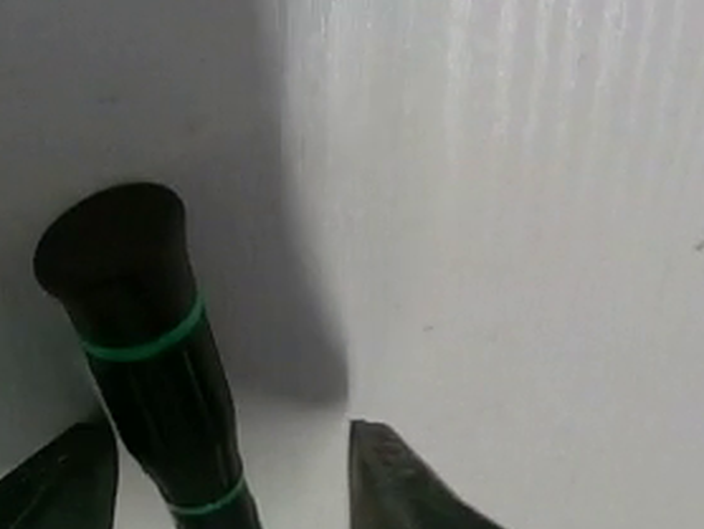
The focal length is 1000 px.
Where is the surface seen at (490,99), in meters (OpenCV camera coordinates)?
(0.018, -0.021, 0.134)

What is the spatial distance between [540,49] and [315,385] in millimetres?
59

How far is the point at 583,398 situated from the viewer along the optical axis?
0.177m

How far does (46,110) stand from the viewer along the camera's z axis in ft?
0.372

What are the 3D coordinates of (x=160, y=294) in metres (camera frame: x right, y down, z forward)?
(-0.023, 0.004, 0.119)

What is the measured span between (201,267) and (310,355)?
2.5cm

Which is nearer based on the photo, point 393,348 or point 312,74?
point 312,74

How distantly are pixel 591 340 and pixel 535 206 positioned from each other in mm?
33

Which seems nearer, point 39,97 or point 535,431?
point 39,97

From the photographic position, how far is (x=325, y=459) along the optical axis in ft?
0.535

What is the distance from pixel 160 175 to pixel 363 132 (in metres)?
0.027

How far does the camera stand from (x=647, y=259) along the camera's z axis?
16.2 centimetres

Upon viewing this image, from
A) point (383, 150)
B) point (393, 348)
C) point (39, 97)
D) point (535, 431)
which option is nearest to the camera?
point (39, 97)

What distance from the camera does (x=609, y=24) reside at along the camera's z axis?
134 mm

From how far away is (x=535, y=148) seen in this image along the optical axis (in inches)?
5.56

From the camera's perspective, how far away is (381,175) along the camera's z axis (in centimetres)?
13.5

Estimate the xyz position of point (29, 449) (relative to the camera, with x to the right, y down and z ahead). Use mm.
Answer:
(-47, 27, 140)

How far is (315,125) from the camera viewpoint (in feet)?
0.417

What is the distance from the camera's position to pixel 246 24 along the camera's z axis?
0.382ft

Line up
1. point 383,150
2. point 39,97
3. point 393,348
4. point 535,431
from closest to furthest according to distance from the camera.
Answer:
point 39,97 → point 383,150 → point 393,348 → point 535,431

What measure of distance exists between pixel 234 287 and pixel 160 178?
0.81 inches

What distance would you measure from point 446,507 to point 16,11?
2.78 inches

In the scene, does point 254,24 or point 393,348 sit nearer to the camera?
point 254,24
